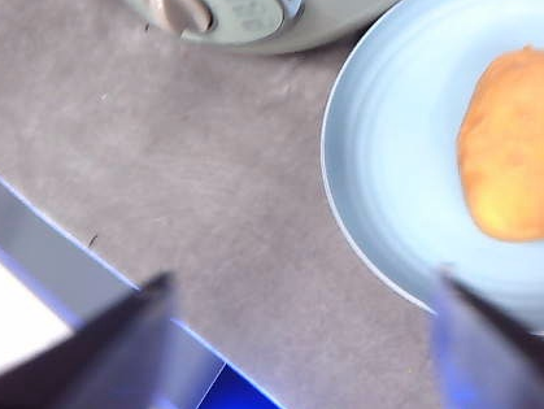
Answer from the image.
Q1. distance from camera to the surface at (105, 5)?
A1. 0.456 meters

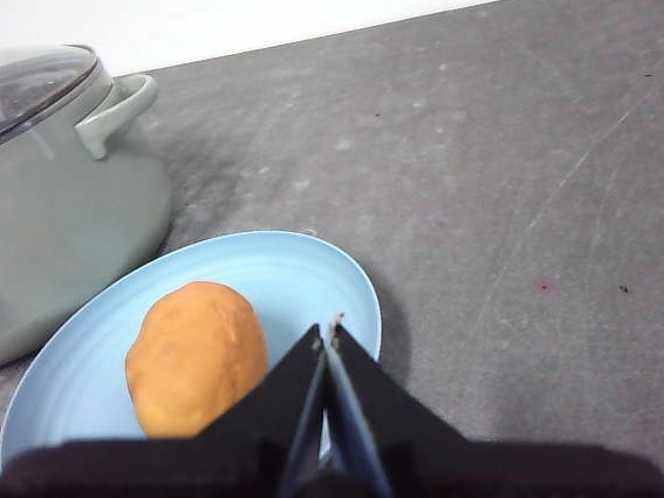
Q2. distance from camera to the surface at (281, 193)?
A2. 0.431 meters

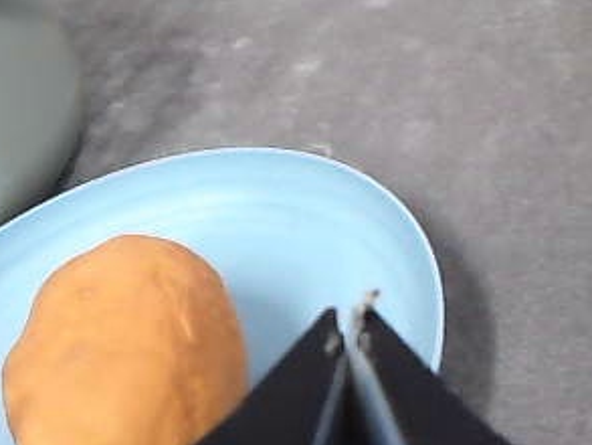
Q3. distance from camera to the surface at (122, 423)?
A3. 0.226 meters

